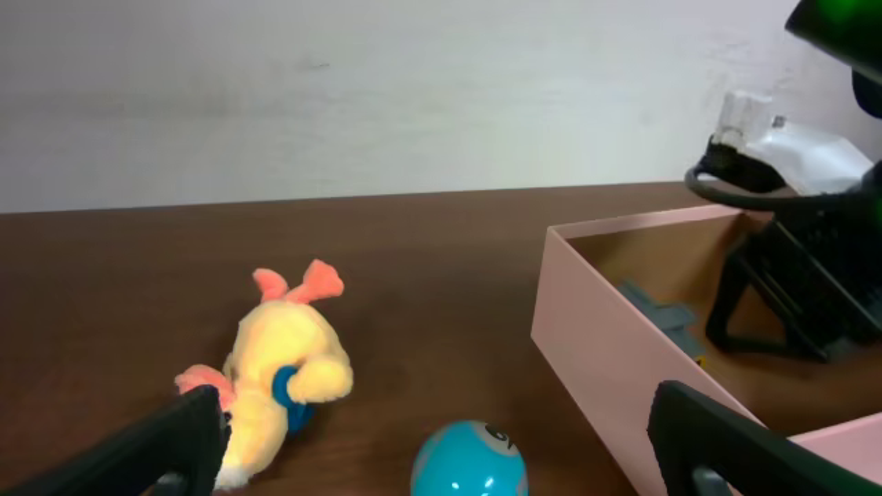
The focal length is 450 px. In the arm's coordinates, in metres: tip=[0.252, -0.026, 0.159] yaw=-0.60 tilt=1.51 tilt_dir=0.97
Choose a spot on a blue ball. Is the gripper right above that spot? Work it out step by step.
Blue ball: pixel (470, 462)
Spot straight below the gripper: below the image
Error right in the image: about 0.015 m
Error up in the image: about 0.066 m
Image right, in the arm's axes = (cos(yaw), sin(yaw)) = (cos(-0.60), sin(-0.60)) = (0.825, -0.565)
Image up, in the arm's axes = (-sin(yaw), cos(yaw)) = (0.565, 0.825)
Move = error right * image right + error up * image up = 0.015 * (0.825, -0.565) + 0.066 * (0.565, 0.825) = (0.050, 0.046) m
Goal = tip + move = (0.252, -0.026) + (0.050, 0.046) = (0.302, 0.020) m
Length of the move = sqrt(0.050^2 + 0.046^2) = 0.068 m
Lined up (within 0.02 m)? 0.068 >= 0.02, so no
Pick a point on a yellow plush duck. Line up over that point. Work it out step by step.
Yellow plush duck: pixel (285, 367)
Spot straight below the gripper: below the image
Error right in the image: about -0.092 m
Error up in the image: about 0.131 m
Image right, in the arm's axes = (cos(yaw), sin(yaw)) = (cos(-0.60), sin(-0.60)) = (0.825, -0.565)
Image up, in the arm's axes = (-sin(yaw), cos(yaw)) = (0.565, 0.825)
Move = error right * image right + error up * image up = -0.092 * (0.825, -0.565) + 0.131 * (0.565, 0.825) = (-0.002, 0.160) m
Goal = tip + move = (0.252, -0.026) + (-0.002, 0.160) = (0.250, 0.134) m
Length of the move = sqrt((-0.002)^2 + 0.160^2) = 0.160 m
Lined up before the move (within 0.02 m)? 0.160 >= 0.02, so no
